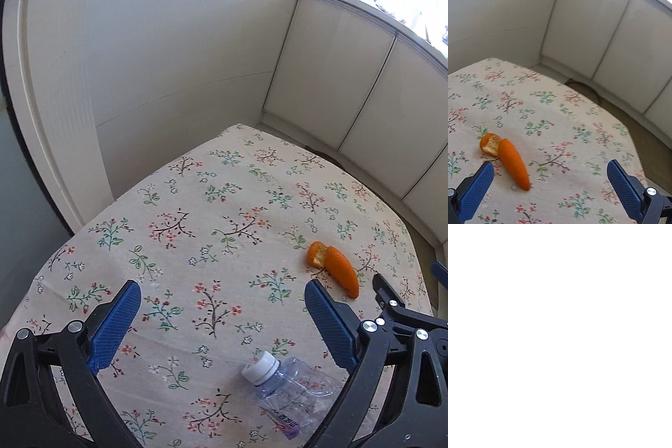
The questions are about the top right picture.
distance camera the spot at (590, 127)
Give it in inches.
Around 11.1 in
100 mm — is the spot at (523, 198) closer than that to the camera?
No
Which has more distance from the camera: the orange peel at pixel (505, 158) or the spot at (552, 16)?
The spot at (552, 16)
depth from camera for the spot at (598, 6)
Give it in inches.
Around 23.2 in
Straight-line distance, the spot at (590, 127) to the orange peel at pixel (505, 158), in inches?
Around 7.0 in
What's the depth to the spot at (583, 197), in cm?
Around 18.4 cm
